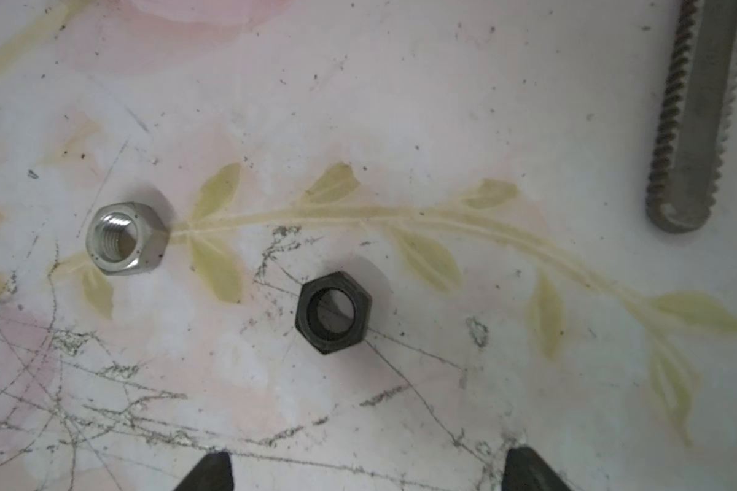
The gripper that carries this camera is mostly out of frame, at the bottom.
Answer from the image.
[request] Determine the vertical component, in the gripper camera image, of the silver nut at pixel (126, 231)'s offset from the gripper's pointing line. Measure in centimetres. Roughly is fine.
[reply] Up by 2 cm
[request] Next target the black nut at pixel (327, 339): what gripper-frame move gets the fingertips there (centimetres)? Roughly is fine.
[reply] Left by 1 cm, then up by 0 cm, then forward by 4 cm
[request] camera to the silver nut at pixel (126, 231) distance pls
Measure in centimetres. Roughly is fine.
[reply] 16 cm
[request] which way to nudge the arm for the silver nut at pixel (126, 231), left or right
[reply] Left
